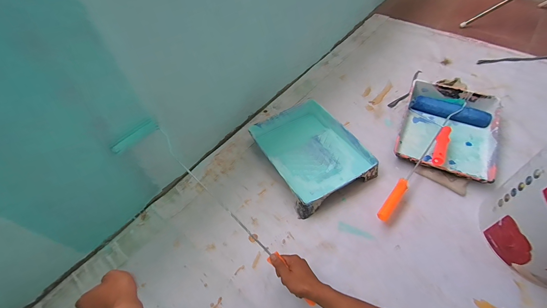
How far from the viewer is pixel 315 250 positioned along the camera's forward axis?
2.224ft

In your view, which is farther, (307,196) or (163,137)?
(307,196)

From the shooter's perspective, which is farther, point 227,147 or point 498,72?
point 498,72

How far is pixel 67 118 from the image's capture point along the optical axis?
0.506 metres

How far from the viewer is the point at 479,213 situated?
685 mm

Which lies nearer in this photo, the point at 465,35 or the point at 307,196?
the point at 307,196

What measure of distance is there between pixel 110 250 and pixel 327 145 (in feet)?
2.261

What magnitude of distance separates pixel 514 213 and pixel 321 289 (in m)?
0.462

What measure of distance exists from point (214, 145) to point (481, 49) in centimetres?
116.2

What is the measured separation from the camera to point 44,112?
47.7 cm

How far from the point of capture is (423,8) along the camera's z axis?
52.94 inches

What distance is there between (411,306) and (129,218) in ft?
2.474

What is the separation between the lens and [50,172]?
1.727ft

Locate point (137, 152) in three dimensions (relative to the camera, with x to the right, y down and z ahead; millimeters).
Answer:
(-336, -3, 642)

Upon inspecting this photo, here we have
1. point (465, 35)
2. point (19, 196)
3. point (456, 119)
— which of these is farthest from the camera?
point (465, 35)

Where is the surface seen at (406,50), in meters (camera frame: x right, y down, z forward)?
(0.564, -0.437, 1.103)

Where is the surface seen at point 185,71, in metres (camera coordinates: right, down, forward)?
(-0.232, -0.217, 0.689)

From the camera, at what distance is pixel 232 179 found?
827mm

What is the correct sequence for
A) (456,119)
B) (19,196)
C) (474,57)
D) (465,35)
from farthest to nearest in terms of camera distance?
(465,35), (474,57), (456,119), (19,196)

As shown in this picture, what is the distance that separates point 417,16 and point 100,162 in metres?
1.560

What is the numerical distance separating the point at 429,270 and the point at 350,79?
2.404 ft

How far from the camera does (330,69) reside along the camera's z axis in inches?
43.13

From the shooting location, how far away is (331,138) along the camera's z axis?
85.7cm
